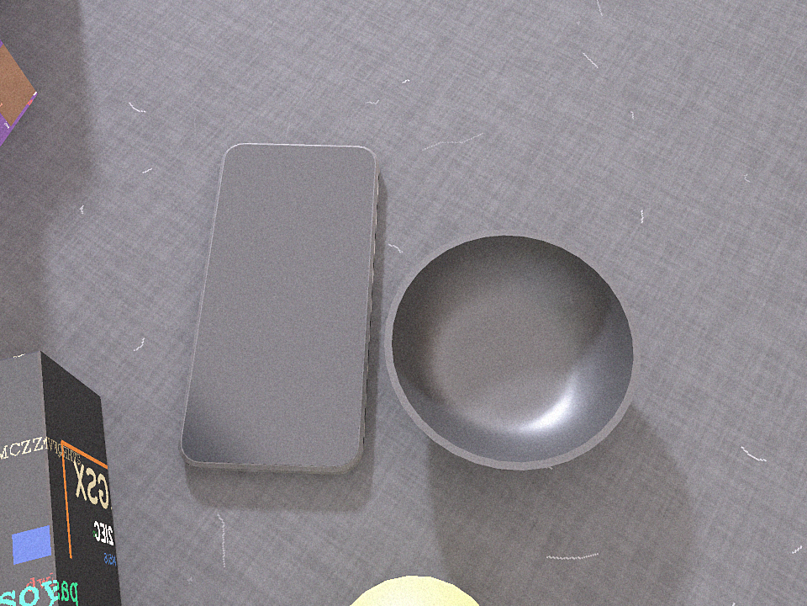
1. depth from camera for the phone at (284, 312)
13.1 in
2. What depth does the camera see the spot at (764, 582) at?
11.7 in
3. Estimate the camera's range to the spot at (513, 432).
12.3 in
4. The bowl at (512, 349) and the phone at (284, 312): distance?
3.9 in
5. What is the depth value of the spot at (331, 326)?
13.0 in
